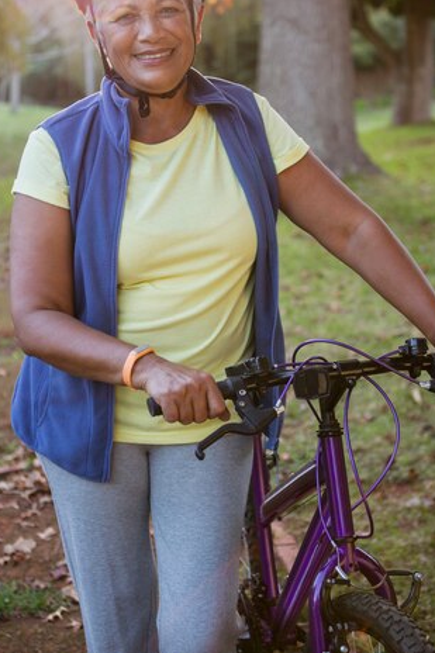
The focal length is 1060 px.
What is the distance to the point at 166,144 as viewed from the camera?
2.66 metres

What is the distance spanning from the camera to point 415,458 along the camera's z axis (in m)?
5.98

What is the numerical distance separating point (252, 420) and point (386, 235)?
851 millimetres

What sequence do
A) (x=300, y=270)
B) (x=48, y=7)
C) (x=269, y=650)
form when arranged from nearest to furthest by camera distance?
(x=269, y=650), (x=300, y=270), (x=48, y=7)

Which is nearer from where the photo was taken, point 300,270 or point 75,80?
point 300,270

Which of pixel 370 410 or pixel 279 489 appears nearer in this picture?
pixel 279 489

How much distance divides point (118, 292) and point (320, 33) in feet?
36.6

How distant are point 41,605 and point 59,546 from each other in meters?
0.60

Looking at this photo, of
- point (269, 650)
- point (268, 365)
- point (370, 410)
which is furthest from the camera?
point (370, 410)

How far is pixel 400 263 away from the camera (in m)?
2.83

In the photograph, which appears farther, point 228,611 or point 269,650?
point 269,650

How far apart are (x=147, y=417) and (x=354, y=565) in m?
0.62

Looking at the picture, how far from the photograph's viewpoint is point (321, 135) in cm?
1327

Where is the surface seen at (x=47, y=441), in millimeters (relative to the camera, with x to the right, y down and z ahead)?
(-431, 290, 2703)

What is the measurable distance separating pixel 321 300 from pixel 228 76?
1444 inches

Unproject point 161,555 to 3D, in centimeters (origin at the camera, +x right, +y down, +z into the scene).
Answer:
(-14, 58, 273)

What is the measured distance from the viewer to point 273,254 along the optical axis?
8.94 ft

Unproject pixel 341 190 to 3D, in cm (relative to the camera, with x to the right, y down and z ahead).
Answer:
(34, -37, 286)

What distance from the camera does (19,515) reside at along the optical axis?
18.1ft

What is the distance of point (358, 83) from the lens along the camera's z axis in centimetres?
5017

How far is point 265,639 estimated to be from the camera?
3.41 m

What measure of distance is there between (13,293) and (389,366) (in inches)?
35.8

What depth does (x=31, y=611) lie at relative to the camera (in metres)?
4.55
